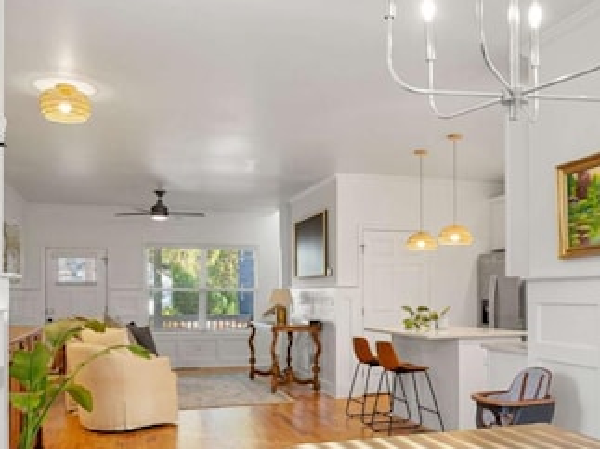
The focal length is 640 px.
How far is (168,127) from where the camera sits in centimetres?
548

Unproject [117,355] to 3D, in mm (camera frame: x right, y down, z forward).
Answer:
(-1561, 1144, 5653)

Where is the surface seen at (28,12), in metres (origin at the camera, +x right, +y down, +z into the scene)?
(-1.30, -1.02, 3.38)

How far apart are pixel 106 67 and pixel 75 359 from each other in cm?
291

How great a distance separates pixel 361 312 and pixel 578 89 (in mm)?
4654

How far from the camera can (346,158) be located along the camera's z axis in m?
6.63

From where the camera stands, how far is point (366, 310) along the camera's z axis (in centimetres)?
746

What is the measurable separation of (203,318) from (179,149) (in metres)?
5.06

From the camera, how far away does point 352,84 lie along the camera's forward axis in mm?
4355

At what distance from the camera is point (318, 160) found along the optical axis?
22.0 ft

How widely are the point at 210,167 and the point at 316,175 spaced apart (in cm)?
122

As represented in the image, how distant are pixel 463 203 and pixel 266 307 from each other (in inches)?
171

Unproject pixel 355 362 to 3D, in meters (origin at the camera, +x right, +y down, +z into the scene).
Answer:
(0.65, 1.62, 7.34)

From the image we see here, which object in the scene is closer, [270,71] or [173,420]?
[270,71]

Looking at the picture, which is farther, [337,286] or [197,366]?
[197,366]

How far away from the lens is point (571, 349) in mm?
3125

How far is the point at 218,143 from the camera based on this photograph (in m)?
6.05

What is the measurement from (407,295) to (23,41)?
508cm

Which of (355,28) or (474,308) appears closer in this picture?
(355,28)

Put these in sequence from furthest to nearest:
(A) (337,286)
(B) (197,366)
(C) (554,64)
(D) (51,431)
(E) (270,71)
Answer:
1. (B) (197,366)
2. (A) (337,286)
3. (D) (51,431)
4. (E) (270,71)
5. (C) (554,64)

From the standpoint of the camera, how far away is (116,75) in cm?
426

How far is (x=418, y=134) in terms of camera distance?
562 cm

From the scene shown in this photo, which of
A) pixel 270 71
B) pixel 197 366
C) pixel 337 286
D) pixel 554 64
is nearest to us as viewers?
pixel 554 64
